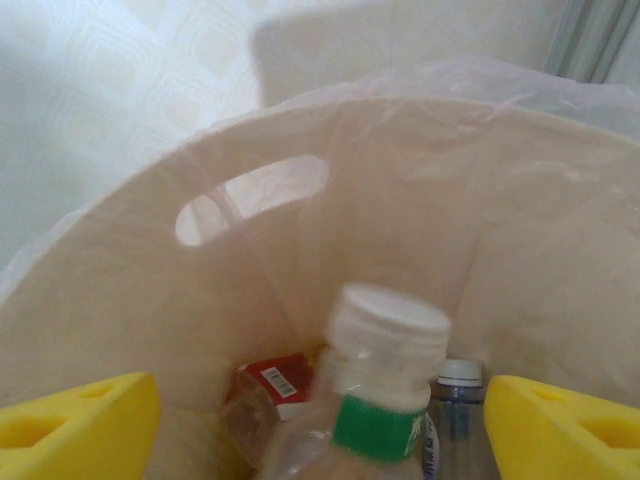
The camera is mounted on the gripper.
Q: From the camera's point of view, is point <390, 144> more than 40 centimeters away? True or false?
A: False.
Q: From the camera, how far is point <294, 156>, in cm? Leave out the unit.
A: 20
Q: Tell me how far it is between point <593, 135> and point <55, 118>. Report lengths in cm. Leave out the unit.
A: 30
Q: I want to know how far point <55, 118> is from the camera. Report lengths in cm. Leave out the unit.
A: 25
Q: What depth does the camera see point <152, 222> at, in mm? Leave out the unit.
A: 173
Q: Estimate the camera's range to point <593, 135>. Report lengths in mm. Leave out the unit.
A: 167
